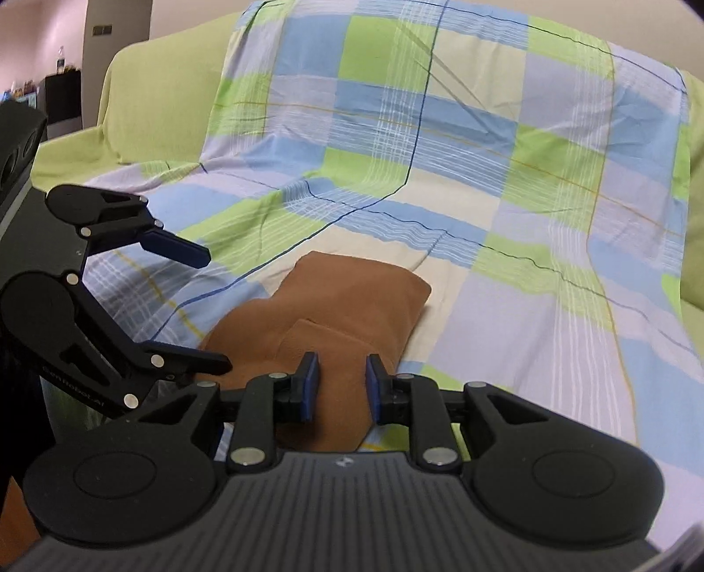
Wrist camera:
> Is it the spot at pixel 383,394 or the spot at pixel 302,278 that's farther from the camera?
the spot at pixel 302,278
> From the camera, how far is the spot at pixel 285,531?
0.039 m
> Where along the depth axis is the spot at pixel 202,190, counting from the camera?
0.446 m
